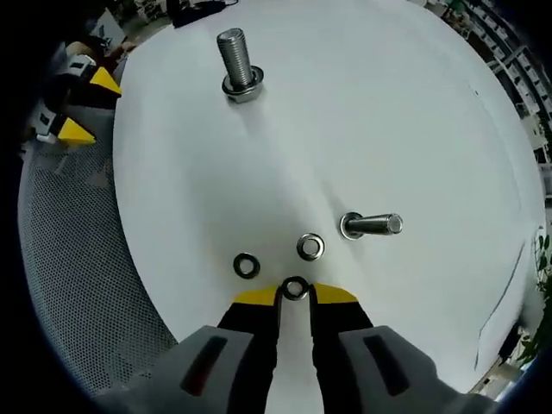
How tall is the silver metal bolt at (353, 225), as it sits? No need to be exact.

~62 mm.

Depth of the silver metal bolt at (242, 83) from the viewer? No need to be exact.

~122 mm.

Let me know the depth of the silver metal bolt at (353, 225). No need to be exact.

~112 mm.

